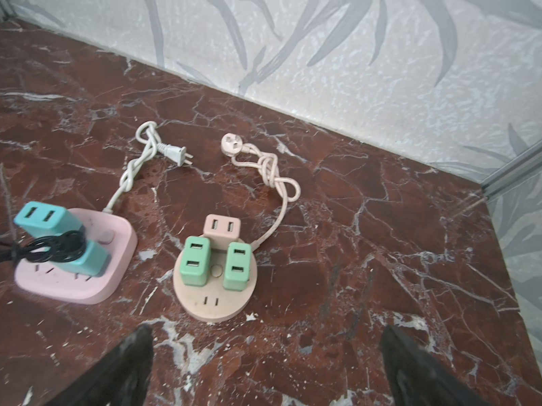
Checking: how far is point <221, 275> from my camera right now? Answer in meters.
That's 0.276 m.
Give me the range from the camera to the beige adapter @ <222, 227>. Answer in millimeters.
The camera is 261 mm from the beige adapter @ <222, 227>.
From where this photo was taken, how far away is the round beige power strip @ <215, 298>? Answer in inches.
The depth is 10.4 in.
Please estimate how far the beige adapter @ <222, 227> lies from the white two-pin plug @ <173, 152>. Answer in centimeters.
The distance is about 17.9 cm.
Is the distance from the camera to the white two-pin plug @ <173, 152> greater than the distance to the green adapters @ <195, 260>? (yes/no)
yes
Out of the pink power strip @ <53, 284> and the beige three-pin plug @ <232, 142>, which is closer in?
The pink power strip is nearer the lens.
